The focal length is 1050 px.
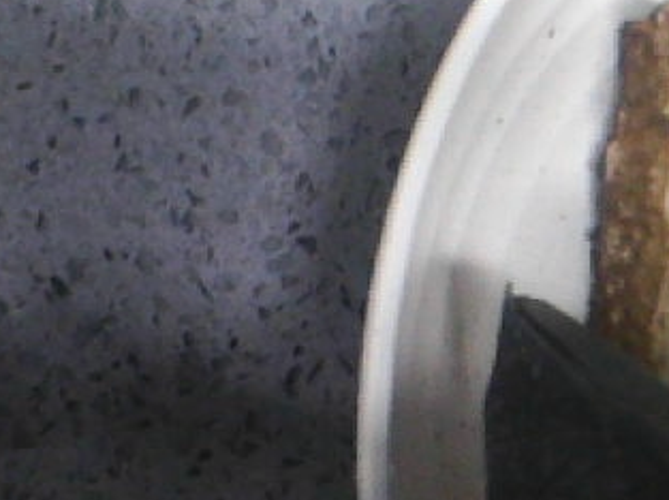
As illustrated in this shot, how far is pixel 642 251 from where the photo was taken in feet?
0.46

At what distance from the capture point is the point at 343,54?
14.2cm

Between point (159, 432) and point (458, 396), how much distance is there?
39mm

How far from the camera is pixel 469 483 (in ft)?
0.47

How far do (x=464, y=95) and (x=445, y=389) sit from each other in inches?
1.59

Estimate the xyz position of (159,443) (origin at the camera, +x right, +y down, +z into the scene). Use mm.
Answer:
(-22, 24, 132)

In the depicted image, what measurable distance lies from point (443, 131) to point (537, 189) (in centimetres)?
3.5

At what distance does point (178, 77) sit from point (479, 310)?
50mm

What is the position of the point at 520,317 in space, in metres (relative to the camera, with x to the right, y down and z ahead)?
(0.018, 0.006, 0.107)

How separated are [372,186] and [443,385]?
2.7cm

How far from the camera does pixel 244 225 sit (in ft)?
0.45

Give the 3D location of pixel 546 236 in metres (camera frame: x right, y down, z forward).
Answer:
(0.029, -0.002, 0.148)

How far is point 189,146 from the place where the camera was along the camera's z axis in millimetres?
134

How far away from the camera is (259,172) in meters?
0.14

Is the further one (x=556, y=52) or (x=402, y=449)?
(x=556, y=52)

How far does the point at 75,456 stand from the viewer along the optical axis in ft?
0.42

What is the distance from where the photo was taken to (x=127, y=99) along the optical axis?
132 mm

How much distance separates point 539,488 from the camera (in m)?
0.10

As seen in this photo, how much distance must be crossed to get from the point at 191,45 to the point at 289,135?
1.8 cm

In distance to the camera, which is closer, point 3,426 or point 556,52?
point 3,426
